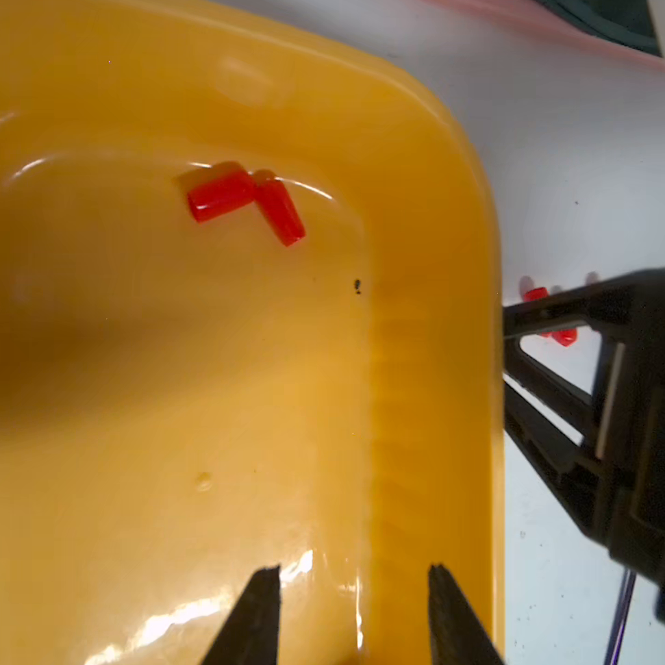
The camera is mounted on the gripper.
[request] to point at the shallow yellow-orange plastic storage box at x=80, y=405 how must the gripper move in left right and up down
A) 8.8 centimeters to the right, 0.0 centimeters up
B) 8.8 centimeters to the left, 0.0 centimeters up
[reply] B
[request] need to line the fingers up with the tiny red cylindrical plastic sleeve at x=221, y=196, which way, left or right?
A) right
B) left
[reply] B
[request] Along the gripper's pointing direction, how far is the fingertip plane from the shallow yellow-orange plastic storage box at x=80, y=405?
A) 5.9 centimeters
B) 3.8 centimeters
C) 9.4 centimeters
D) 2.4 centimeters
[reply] A
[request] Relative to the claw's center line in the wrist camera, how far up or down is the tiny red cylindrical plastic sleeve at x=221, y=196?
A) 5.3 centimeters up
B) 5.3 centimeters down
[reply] A
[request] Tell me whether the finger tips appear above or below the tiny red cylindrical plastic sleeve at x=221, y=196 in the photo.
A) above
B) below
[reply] B
